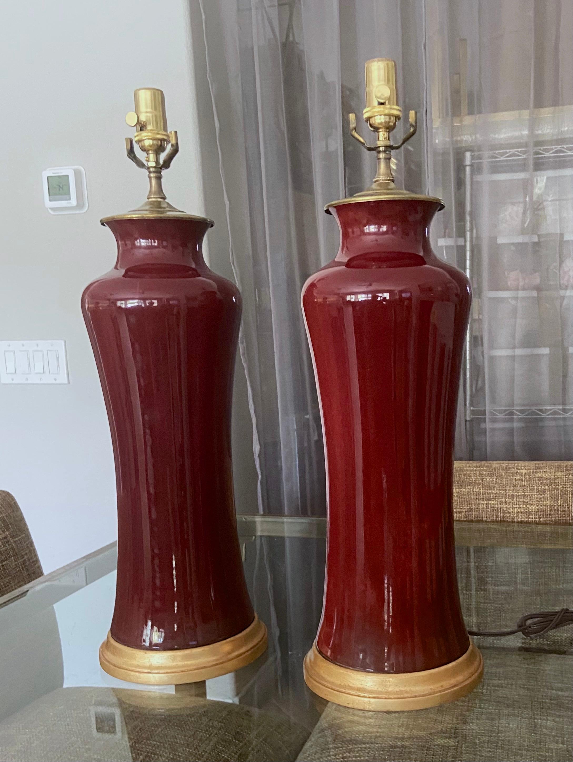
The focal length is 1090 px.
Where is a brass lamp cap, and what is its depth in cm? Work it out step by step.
Location: (154, 161)
Opposite edges: (148, 87), (157, 217)
Apparent span = √((157 - 148)² + (217 - 87)²) = 130 px
Physical span ≈ 13.8 cm
Depth = focal length · physical span / apparent span = 1090 · 13.8 / 130 = 115.7 cm
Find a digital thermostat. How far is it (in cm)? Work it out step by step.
Location: (65, 190)
Opposite edges: (56, 167), (74, 213)
Apparent span = √((74 - 56)² + (213 - 167)²) = 49 px
Physical span ≈ 10.8 cm
Depth = focal length · physical span / apparent span = 1090 · 10.8 / 49 = 240.2 cm
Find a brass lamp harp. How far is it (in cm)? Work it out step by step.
Location: (382, 120)
Opposite edges: (380, 58), (383, 193)
Apparent span = √((383 - 380)² + (193 - 58)²) = 135 px
Physical span ≈ 13.4 cm
Depth = focal length · physical span / apparent span = 1090 · 13.4 / 135 = 108.2 cm
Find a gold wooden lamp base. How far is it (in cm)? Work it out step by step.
Location: (393, 684)
Opposite edges: (307, 684), (481, 678)
Apparent span = √((481 - 307)² + (684 - 678)²) = 174 px
Physical span ≈ 17.2 cm
Depth = focal length · physical span / apparent span = 1090 · 17.2 / 174 = 107.7 cm
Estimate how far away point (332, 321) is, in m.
1.05
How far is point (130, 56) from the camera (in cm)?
230.4
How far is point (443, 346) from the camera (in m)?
1.06
